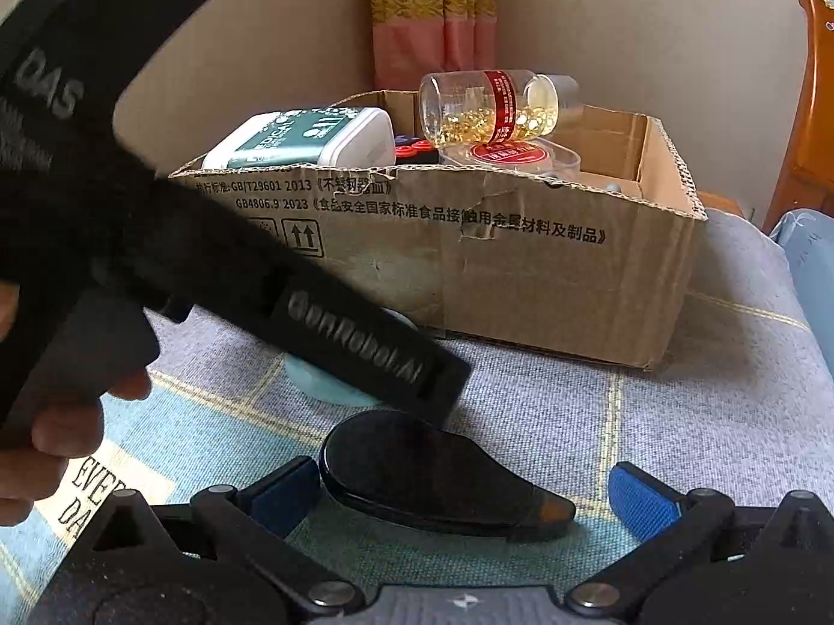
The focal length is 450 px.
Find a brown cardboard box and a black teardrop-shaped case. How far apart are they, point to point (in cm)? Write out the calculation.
Brown cardboard box: pixel (548, 264), depth ~ 16.5 cm
Black teardrop-shaped case: pixel (389, 464), depth ~ 13.2 cm
Difference in the image plane ~ 8.7 cm
Depth difference = 16.5 - 13.2 = 3.3 cm
Total distance = sqrt(difference in the image plane**2 + depth difference**2) = sqrt(8.7**2 + 3.3**2) = 9.3 cm
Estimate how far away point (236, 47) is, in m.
0.432
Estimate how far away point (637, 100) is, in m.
0.888
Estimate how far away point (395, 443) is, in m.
0.138
